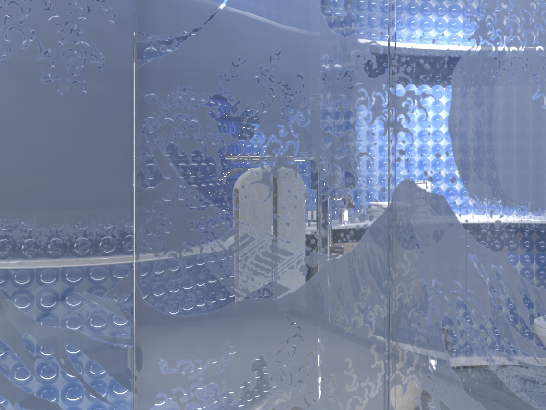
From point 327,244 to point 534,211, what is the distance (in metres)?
1.03

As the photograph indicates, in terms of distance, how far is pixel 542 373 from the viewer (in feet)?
12.7

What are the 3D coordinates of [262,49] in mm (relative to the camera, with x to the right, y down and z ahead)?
(-41, -604, 3285)

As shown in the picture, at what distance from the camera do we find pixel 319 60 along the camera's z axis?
338cm

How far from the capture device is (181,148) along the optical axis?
125 inches

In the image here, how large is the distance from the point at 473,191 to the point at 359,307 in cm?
72

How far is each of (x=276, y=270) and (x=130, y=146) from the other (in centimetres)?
74

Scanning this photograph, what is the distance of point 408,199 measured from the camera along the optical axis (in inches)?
139

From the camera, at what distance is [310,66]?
3366mm

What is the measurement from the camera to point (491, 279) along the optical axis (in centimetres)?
373

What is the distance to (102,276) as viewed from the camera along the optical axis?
3.13 m

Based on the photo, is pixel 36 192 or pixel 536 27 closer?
pixel 36 192

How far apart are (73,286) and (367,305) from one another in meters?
1.19

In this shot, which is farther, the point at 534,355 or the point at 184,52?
the point at 534,355

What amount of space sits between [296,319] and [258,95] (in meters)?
0.89

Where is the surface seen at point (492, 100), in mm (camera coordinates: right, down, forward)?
(967, -459, 3682)

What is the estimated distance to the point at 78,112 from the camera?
3057 millimetres

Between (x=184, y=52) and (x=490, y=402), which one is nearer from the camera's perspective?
(x=184, y=52)

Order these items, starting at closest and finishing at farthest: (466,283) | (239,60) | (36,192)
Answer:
(36,192)
(239,60)
(466,283)

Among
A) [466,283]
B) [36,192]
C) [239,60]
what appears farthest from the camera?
[466,283]

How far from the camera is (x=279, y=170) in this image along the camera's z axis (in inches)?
132

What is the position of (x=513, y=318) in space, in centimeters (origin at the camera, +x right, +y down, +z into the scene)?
(108, 51, 378)

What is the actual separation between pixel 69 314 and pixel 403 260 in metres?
1.35
